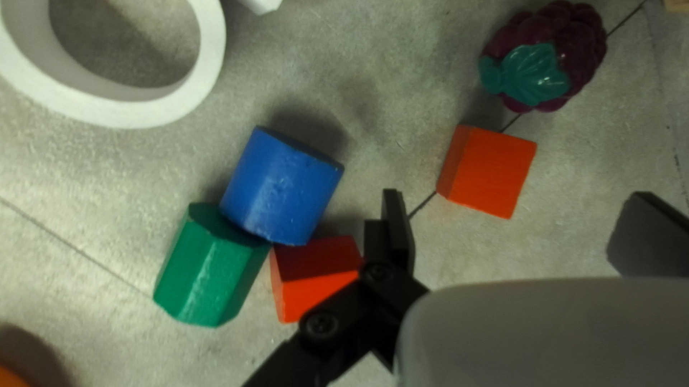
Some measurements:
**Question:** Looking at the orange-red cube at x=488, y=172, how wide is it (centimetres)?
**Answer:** 4 cm

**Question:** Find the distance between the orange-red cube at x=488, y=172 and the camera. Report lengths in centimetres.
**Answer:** 19 cm

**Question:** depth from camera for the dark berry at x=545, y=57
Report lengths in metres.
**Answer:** 0.16 m

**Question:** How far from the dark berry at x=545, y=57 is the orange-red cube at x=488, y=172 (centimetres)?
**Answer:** 6 cm

